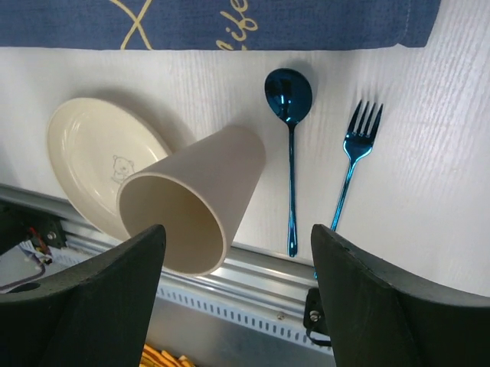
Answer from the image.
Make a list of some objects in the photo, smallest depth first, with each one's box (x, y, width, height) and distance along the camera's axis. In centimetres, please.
- beige cup: [117, 126, 149, 150]; 18.0 cm
- blue metallic spoon: [265, 69, 47, 188]; 23.5 cm
- blue metallic fork: [331, 101, 52, 130]; 25.2 cm
- dark blue cloth: [0, 0, 440, 50]; 28.6 cm
- beige plate: [47, 98, 123, 142]; 37.4 cm

